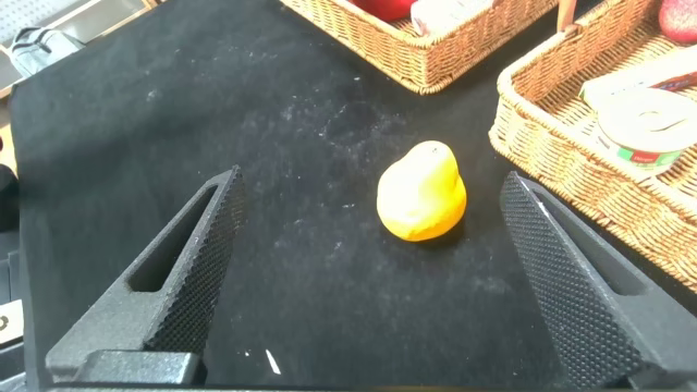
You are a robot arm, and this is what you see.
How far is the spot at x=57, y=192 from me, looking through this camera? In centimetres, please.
It's roughly 44.8 centimetres from the lens.
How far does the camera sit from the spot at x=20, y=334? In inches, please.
Roughly 14.9 inches.
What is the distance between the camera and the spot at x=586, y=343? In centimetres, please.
8.0 centimetres.
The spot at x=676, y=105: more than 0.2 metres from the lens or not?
Yep.
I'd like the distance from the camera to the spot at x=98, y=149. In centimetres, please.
47.5 centimetres, roughly.
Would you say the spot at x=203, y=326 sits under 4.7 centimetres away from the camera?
Nope.
